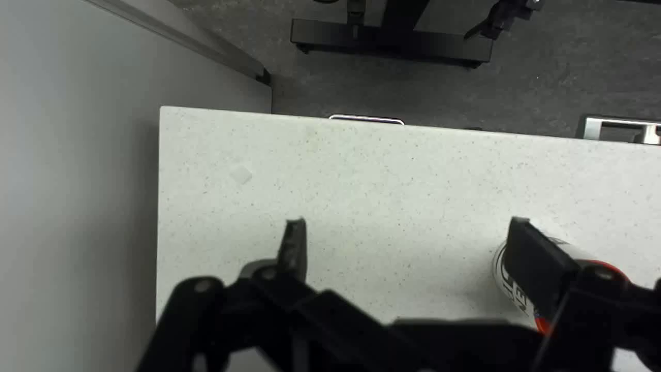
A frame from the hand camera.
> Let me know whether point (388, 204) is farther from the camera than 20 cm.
Yep
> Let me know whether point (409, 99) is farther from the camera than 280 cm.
Nope
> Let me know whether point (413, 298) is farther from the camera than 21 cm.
Yep
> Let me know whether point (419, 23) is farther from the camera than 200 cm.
Nope
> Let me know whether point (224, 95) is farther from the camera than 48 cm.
Yep
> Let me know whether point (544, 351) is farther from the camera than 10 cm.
Nope
